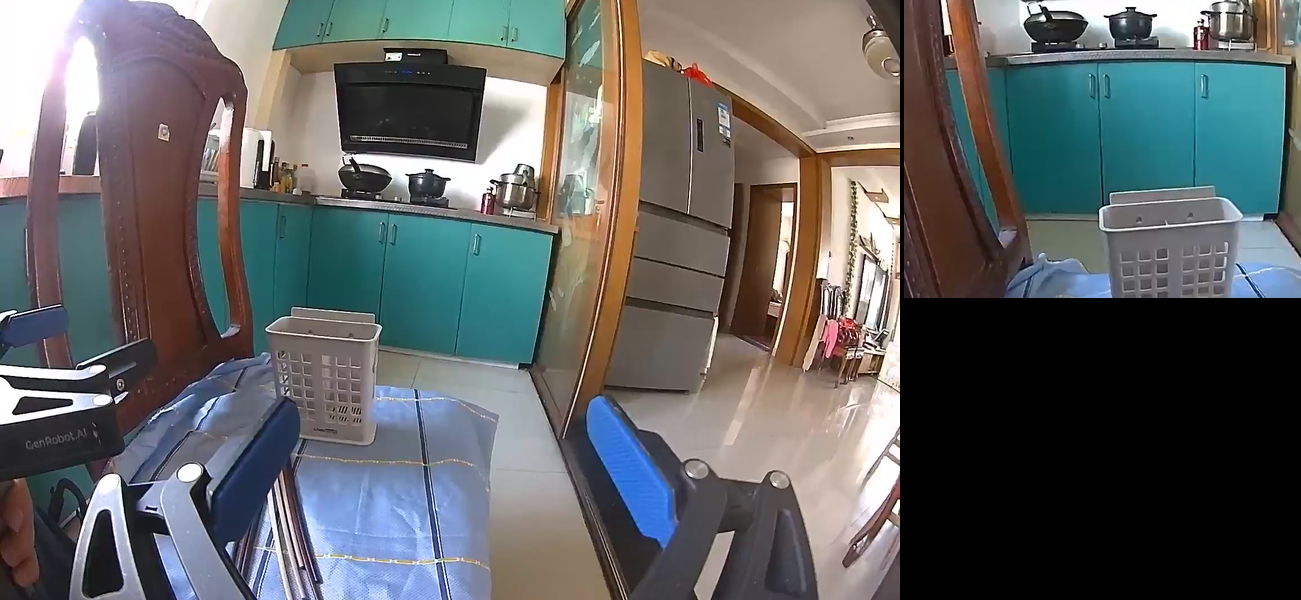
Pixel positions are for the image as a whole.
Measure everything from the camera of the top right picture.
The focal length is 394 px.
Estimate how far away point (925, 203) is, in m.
0.320
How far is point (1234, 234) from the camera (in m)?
0.381
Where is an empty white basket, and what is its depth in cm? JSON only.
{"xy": [1169, 269], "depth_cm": 39.1}
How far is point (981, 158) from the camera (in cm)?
49.6
